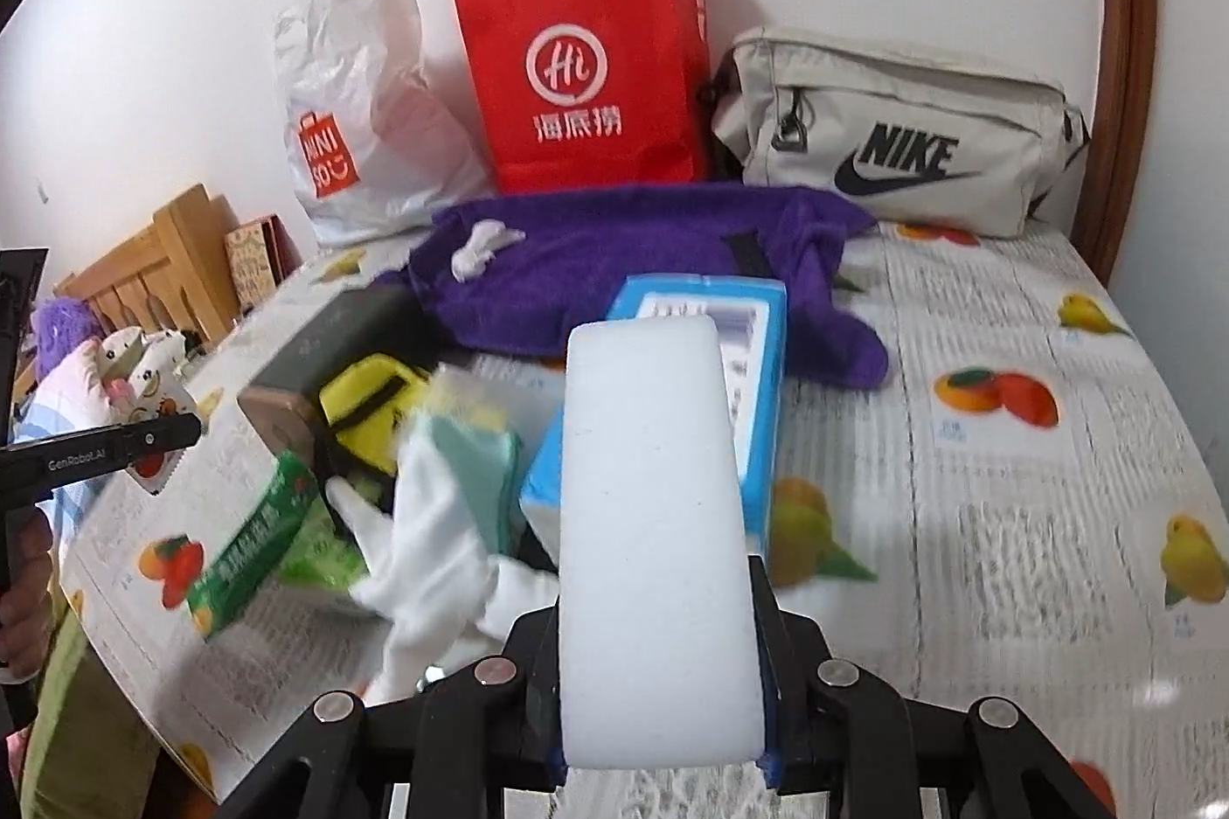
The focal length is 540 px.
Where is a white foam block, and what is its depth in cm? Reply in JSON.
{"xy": [657, 637], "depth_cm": 7.9}
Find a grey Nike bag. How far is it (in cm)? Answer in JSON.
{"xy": [929, 135], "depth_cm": 38.7}
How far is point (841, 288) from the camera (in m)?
0.378
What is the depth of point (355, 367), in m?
0.280
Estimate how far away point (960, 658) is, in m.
0.181
